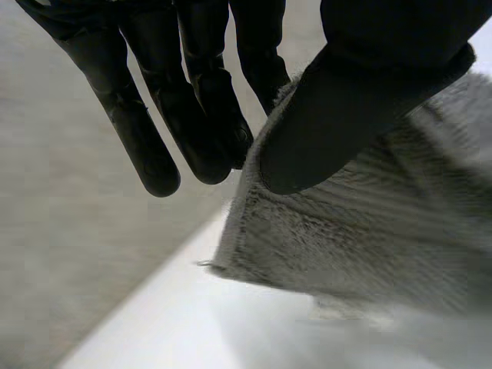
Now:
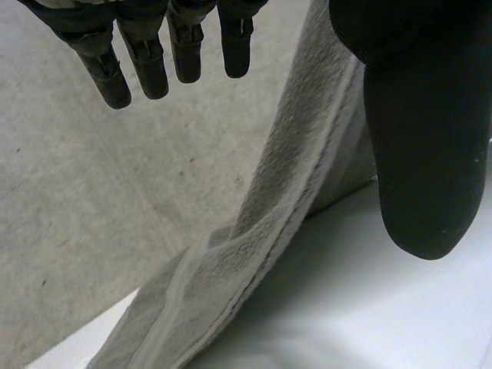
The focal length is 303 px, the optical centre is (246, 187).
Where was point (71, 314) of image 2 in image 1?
[177, 230]
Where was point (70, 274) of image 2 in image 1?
[169, 199]
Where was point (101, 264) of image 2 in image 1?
[191, 188]
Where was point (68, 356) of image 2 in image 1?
[188, 262]
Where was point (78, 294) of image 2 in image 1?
[179, 215]
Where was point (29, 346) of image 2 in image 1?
[153, 257]
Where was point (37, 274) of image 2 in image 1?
[143, 202]
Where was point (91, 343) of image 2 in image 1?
[203, 251]
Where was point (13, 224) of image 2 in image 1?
[113, 162]
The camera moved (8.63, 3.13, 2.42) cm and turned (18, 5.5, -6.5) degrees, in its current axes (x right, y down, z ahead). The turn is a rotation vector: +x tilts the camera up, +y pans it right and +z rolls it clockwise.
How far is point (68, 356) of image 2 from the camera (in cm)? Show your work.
In image 1: (188, 262)
Lens distortion: small
Corrected for the turn = (188, 262) rotated by (-18, -5.5, 6.5) degrees = (131, 369)
Parallax in x = 131 - 68 = 63 px
Pixels from centre = 131 - 246 = -115 px
Depth = (focal length × move right - pixels from centre × move ahead) / parallax = (303 × 8.63 - (-115) × 2.42) / 63 = (2614.89 - (-278.3)) / 63 = 2893.19 / 63 = 45.9 cm
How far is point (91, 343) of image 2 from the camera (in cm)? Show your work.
In image 1: (203, 251)
Lens distortion: small
Corrected for the turn = (203, 251) rotated by (-18, -5.5, 6.5) degrees = (151, 356)
Parallax in x = 151 - 91 = 60 px
Pixels from centre = 151 - 246 = -95 px
Depth = (focal length × move right - pixels from centre × move ahead) / parallax = (303 × 8.63 - (-95) × 2.42) / 60 = (2614.89 - (-229.9)) / 60 = 2844.79 / 60 = 47.4 cm
